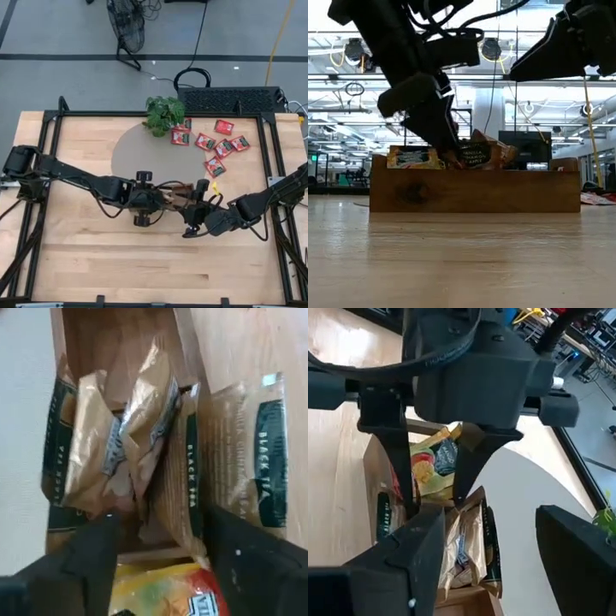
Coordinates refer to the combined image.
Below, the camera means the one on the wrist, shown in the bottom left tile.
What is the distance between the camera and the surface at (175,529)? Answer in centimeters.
10.6
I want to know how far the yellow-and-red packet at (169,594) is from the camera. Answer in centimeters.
12.1
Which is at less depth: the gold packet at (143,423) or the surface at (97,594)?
surface at (97,594)
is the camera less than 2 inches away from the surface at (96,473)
Nope.
